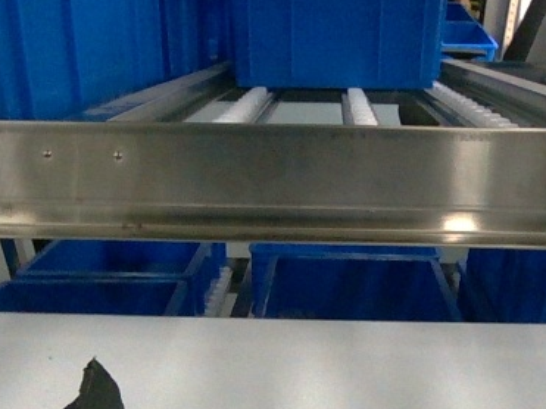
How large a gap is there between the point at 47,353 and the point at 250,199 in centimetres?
22.0

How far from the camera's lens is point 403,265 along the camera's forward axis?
3.785ft

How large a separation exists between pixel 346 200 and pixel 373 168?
3.5cm

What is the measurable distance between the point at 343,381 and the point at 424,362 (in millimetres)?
74

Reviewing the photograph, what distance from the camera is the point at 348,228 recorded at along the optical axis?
1.641 ft

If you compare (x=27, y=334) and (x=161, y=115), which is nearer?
(x=27, y=334)

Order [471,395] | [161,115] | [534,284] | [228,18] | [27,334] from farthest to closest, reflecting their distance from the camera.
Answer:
[228,18]
[534,284]
[161,115]
[27,334]
[471,395]

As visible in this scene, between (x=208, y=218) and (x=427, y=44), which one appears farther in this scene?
(x=427, y=44)

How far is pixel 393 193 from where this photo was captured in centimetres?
48.6

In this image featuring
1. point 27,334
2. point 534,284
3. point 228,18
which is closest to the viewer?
point 27,334

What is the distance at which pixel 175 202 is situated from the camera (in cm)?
50.3

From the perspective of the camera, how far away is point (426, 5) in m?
0.890

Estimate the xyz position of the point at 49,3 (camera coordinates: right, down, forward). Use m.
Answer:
(-0.192, -0.172, 0.551)

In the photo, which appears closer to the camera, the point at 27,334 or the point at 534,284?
the point at 27,334

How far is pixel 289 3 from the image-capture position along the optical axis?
0.902m

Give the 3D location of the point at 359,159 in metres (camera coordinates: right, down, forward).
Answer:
(0.069, -0.035, 0.478)

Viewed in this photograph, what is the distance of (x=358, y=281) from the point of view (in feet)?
3.831

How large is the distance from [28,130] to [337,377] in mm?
312

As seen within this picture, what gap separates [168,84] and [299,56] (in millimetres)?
240

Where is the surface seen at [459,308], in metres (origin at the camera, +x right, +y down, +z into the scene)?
(0.339, 0.189, 1.051)

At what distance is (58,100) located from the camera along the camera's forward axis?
1.887 ft

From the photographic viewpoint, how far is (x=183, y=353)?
50.8 centimetres

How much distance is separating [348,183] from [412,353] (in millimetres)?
157
